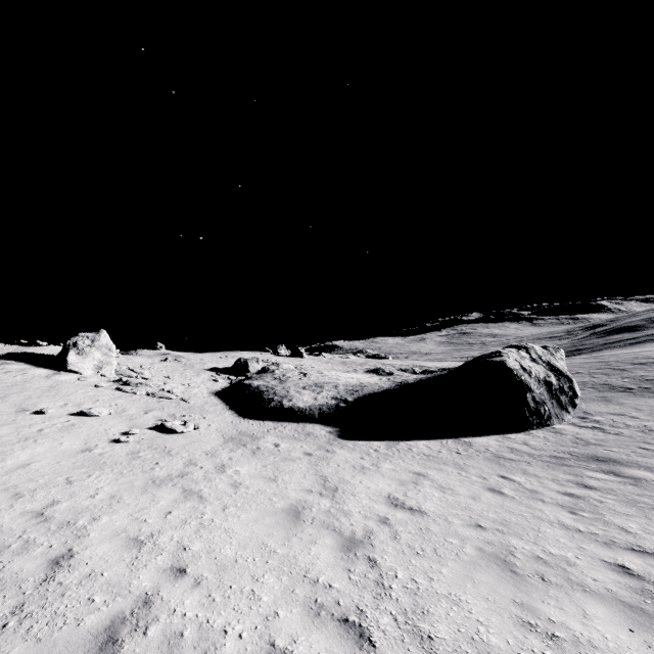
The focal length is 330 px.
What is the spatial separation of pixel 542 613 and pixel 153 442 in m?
12.7

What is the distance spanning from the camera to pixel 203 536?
6188 mm

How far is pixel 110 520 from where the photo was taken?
262 inches

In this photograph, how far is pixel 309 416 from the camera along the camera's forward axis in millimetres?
19469

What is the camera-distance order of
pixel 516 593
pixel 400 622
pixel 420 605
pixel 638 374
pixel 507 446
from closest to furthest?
1. pixel 400 622
2. pixel 420 605
3. pixel 516 593
4. pixel 507 446
5. pixel 638 374

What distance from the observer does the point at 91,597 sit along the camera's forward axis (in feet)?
14.7

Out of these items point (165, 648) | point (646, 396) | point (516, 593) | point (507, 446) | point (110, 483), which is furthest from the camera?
point (646, 396)

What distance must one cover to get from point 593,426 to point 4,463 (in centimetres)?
2648

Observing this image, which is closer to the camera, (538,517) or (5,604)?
(5,604)

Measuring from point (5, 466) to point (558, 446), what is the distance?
21.0 meters

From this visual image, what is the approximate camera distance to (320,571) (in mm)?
5297

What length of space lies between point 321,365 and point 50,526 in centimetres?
4762

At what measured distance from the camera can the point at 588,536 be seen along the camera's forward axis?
22.0 feet

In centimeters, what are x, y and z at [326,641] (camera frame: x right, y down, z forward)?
(-1, 376, 391)

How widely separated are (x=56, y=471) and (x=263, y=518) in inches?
257

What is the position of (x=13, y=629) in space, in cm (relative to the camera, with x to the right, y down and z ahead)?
(-376, 364, 392)

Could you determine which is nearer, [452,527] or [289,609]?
[289,609]

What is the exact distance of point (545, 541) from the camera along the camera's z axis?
21.3 ft

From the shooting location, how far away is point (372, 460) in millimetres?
12320

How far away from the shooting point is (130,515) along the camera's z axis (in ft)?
22.7

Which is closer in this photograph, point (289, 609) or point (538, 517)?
point (289, 609)

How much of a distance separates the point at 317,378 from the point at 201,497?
59.8 feet

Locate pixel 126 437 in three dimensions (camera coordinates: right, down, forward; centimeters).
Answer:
(-776, 428, 1263)
